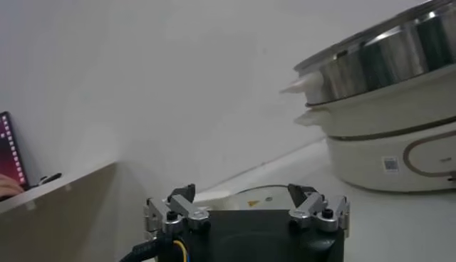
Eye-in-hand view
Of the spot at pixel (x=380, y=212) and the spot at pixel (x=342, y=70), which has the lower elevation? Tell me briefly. The one that's lower is the spot at pixel (x=380, y=212).
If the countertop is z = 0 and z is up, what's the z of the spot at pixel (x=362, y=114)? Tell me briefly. The spot at pixel (x=362, y=114) is 12.7 cm above the countertop.
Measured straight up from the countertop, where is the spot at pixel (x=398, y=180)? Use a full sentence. Relative to the countertop, the height of the spot at pixel (x=398, y=180) is 3.6 cm.
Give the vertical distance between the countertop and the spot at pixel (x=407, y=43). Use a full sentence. Measured up from the countertop, the spot at pixel (x=407, y=43) is at 19.2 cm.
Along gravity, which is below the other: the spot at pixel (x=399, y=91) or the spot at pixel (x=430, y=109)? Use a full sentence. Of the spot at pixel (x=399, y=91) and the spot at pixel (x=430, y=109), the spot at pixel (x=430, y=109) is lower.
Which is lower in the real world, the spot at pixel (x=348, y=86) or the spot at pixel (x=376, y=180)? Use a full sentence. Of the spot at pixel (x=348, y=86) and the spot at pixel (x=376, y=180), the spot at pixel (x=376, y=180) is lower.
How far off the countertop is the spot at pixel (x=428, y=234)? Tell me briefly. The spot at pixel (x=428, y=234) is 0.0 cm above the countertop.
